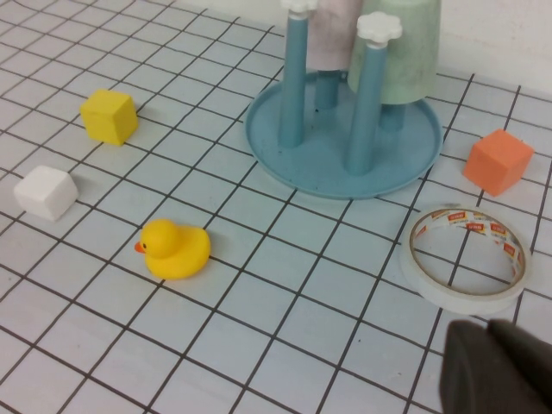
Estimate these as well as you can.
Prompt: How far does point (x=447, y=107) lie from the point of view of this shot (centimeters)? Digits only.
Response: 45.2

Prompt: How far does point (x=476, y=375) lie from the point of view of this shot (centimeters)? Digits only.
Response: 8.8

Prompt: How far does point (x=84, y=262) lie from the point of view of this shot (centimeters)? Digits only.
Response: 35.8

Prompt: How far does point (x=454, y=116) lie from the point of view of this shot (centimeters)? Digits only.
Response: 44.7

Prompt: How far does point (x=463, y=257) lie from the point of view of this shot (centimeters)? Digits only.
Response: 35.7

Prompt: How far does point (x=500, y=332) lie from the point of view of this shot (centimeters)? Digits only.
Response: 10.4

